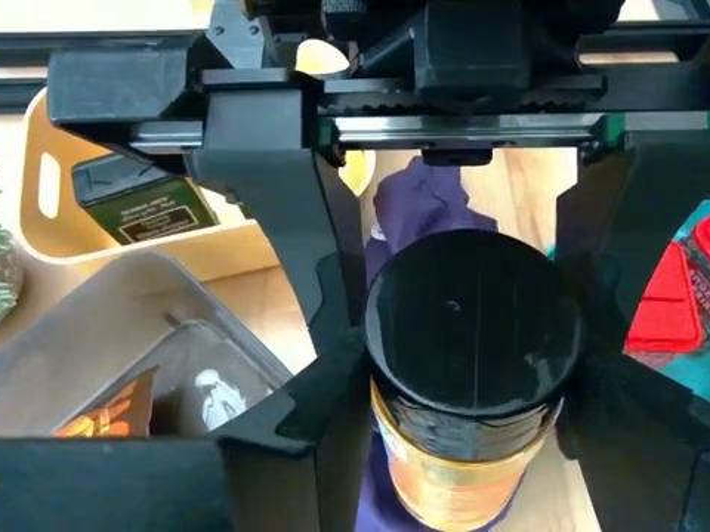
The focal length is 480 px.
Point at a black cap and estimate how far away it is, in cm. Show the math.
Pixel: (472, 315)
Edges: (368, 309), (579, 336)
Size in the image = √((579 − 368)² + (336 − 309)²) = 213 px
True size ≈ 4.1 cm
Depth = focal length × true size ÷ size in the image = 480 × 4.1 ÷ 213 = 9.2 cm
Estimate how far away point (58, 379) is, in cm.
26.9
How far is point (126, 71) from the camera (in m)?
0.098
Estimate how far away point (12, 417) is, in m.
0.256
